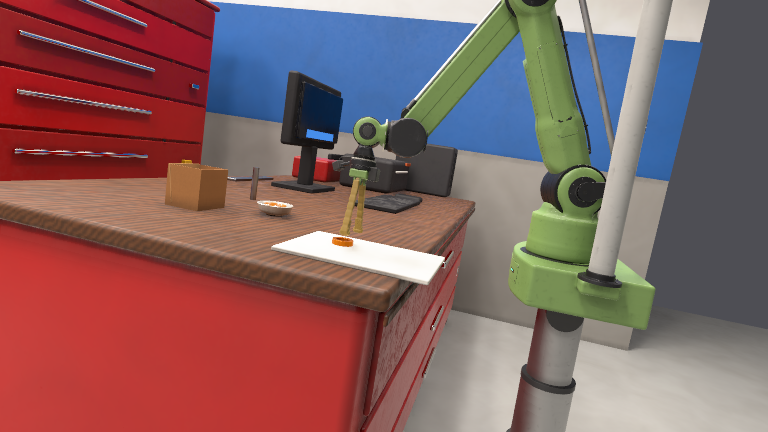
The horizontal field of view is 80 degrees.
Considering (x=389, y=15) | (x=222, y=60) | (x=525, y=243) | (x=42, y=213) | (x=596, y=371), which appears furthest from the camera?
(x=222, y=60)

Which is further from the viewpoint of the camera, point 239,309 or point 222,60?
point 222,60

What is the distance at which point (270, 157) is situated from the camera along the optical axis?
13.820 ft

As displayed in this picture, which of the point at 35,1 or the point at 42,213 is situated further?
the point at 35,1

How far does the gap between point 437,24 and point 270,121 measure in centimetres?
169.8

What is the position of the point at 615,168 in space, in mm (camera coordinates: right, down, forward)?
(482, -99, 948)

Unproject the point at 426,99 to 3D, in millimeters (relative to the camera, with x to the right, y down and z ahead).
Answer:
(110, -301, 1175)

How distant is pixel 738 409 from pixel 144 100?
434.2 cm

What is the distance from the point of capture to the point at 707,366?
3.52 metres

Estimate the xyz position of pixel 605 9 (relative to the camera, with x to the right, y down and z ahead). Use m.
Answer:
(1.677, -1.563, 3.446)

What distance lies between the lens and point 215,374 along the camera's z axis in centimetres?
106.0

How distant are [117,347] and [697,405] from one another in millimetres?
3218

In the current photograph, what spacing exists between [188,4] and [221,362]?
312.3 centimetres

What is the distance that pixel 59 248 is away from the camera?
1.15 metres

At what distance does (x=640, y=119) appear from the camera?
922 mm

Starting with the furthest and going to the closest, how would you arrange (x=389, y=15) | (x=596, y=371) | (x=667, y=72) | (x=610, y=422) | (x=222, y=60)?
1. (x=222, y=60)
2. (x=389, y=15)
3. (x=667, y=72)
4. (x=596, y=371)
5. (x=610, y=422)

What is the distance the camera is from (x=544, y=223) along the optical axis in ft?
3.77

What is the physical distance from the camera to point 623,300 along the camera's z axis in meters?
1.00

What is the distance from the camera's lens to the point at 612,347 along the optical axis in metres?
3.61

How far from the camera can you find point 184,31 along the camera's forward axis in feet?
10.92

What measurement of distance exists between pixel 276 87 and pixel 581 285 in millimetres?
3679

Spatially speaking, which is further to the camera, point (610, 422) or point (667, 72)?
point (667, 72)

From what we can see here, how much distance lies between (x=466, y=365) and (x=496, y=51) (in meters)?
2.20
